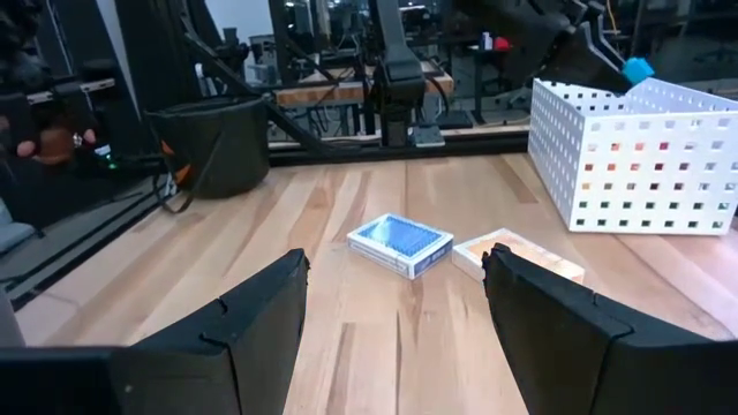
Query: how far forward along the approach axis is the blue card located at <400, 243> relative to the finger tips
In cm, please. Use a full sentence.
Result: Measured along the approach axis, the fingertips are short of the blue card located at <400, 243> by 24 cm.
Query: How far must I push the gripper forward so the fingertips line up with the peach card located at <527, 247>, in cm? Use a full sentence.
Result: The remaining forward travel before the fingers are even with the peach card located at <527, 247> is 21 cm.
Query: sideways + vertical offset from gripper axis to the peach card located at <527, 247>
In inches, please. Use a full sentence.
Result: The sideways and vertical offset from the gripper's axis to the peach card located at <527, 247> is 5 in to the right and 4 in down.
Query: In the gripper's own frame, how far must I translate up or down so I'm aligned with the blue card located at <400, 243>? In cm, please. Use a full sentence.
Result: The TCP, moving up or down in the gripper's frame to center on the blue card located at <400, 243>, needs to go 11 cm down.
